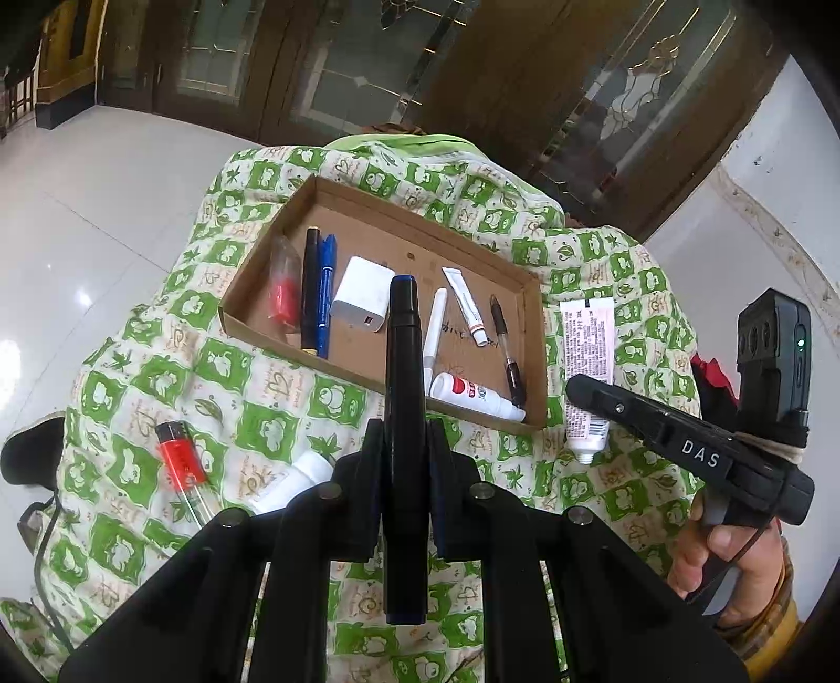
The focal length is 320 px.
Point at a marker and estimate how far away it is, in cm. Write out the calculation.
Position in the image: (402, 368)
Edge pixels: (386, 449), (427, 450)
Size in the image = √((427 - 386)² + (450 - 449)²) = 41 px
True size ≈ 1.4 cm
Depth = focal length × true size / size in the image = 320 × 1.4 / 41 = 10.9 cm
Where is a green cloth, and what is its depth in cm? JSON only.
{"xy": [262, 399], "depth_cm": 22.0}
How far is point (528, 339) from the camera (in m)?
0.35
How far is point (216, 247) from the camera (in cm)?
28.4
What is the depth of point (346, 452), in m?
0.23
